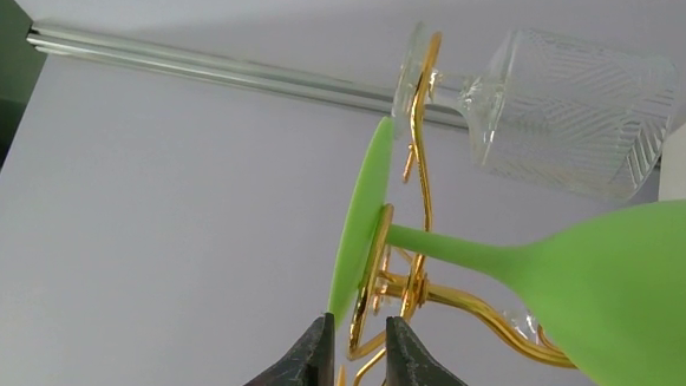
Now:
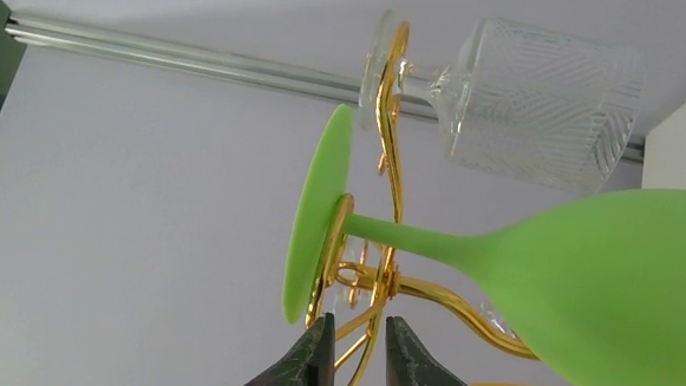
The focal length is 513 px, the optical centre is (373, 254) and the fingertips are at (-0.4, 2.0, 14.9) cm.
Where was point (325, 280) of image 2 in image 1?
[369, 290]
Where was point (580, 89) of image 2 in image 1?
[614, 98]
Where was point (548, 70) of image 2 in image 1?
[581, 79]
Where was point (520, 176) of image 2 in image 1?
[552, 184]
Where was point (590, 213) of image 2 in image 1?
[633, 222]
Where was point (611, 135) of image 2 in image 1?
[645, 143]
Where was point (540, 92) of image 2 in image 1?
[573, 102]
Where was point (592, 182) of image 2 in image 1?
[624, 190]
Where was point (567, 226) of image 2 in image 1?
[610, 235]
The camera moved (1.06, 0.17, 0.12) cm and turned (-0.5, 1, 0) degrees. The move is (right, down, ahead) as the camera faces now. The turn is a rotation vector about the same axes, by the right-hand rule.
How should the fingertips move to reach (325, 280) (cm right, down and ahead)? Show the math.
Match in image 1: (369, 290)
Lens distortion: small
Corrected for the turn = (369, 290) rotated by (0.5, -1, 0) degrees = (360, 286)
Shift in x = 360 − 325 = 35 px
Pixels from centre = 360 − 373 = -13 px
Depth = (focal length × move right − pixels from centre × move ahead) / shift = (513 × 1.06 − (-13) × 0.12) / 35 = (543.78 − (-1.56)) / 35 = 545.34 / 35 = 15.6 cm
Right of the camera = (x − centre x) × depth / focal length = (325 − 373) × 15.6 / 513 = -1.5 cm
Down from the camera = (y − centre y) × depth / focal length = (280 − 254) × 15.6 / 513 = 0.8 cm
From the fingertips = (right, down, depth) − fingertips = (-1.5, 0.8, 15.6) − (-0.4, 2.0, 14.9) = (-1.1, -1.2, 0.7) cm
Between the fingers? maybe
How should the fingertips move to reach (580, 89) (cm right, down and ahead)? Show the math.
Match in image 1: (614, 98)
Lens distortion: small
Corrected for the turn = (614, 98) rotated by (0.5, -1, 0) degrees = (604, 94)
Shift in x = 604 − 580 = 24 px
Pixels from centre = 604 − 373 = 231 px
Depth = (focal length × move right − pixels from centre × move ahead) / shift = (513 × 1.06 − 231 × 0.12) / 24 = (543.78 − 27.72) / 24 = 516.06 / 24 = 21.5 cm
Right of the camera ≈ 8.8 cm
Down from the camera ≈ -7.0 cm
From the fingertips = (right, down, depth) − fingertips = (8.8, -7.0, 21.5) − (-0.4, 2.0, 14.9) = (9.2, -9.0, 6.6) cm
Between the fingers? no
